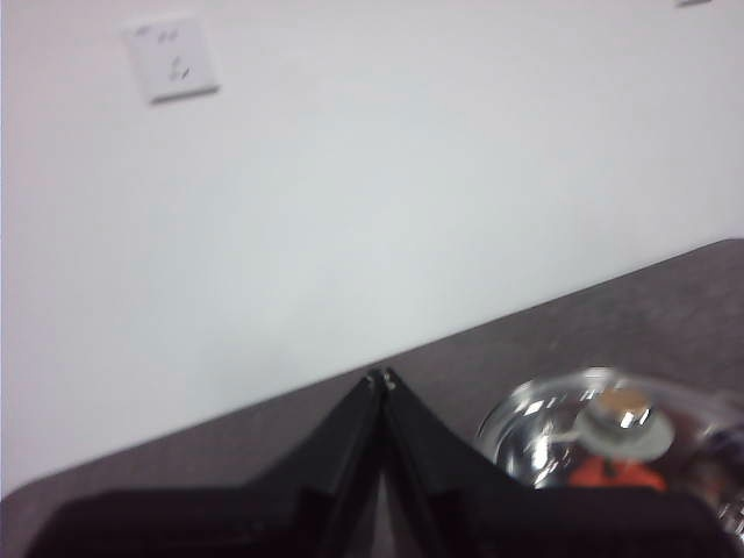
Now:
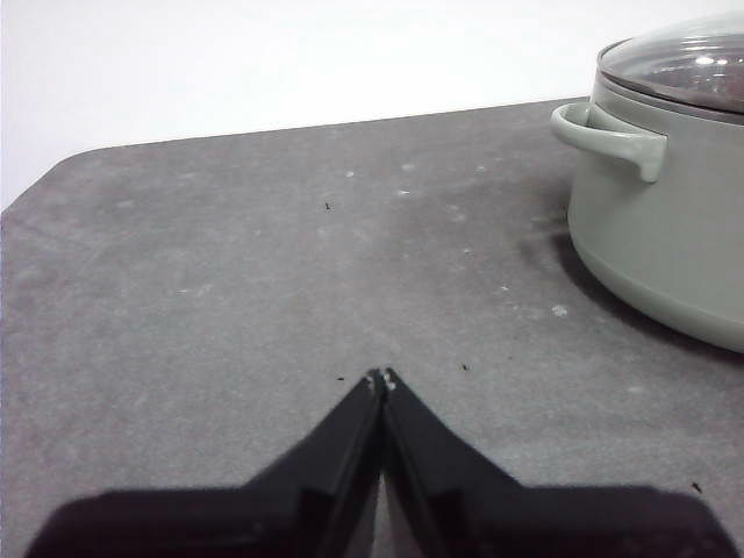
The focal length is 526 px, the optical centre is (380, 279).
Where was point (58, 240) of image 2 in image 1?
out of view
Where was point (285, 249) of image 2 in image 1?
out of view
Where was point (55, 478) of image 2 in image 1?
out of view
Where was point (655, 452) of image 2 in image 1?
out of view
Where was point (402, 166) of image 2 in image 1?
hidden
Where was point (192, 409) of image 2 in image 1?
out of view
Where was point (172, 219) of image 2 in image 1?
out of view
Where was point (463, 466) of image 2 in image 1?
on the gripper
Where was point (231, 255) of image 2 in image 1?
out of view
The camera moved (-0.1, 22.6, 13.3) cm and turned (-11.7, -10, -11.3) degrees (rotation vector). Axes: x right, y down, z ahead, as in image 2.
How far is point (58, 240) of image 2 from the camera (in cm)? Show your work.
Same point in image 1: out of view, so can't triangulate
Depth by eye ≈ 49.8 cm
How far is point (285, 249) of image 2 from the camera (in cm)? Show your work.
Same point in image 1: out of view, so can't triangulate
Depth by eye ≈ 44.8 cm
